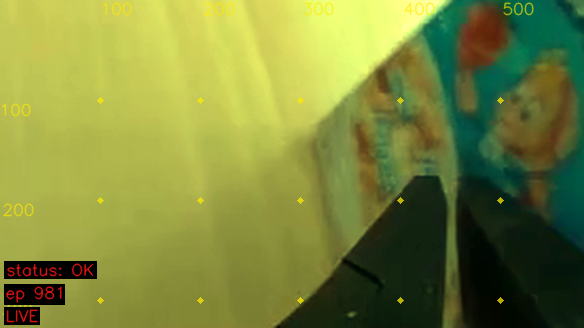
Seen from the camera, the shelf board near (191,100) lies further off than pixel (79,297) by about 24 millimeters.
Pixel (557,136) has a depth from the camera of 95 millimeters.
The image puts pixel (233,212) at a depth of 143 millimeters.
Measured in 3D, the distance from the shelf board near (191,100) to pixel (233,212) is 26 millimeters.
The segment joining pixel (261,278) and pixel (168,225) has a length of 21 millimeters.
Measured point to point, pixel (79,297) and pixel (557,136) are 83 millimeters apart.
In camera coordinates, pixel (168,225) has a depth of 136 millimeters.
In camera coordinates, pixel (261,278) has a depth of 140 millimeters.
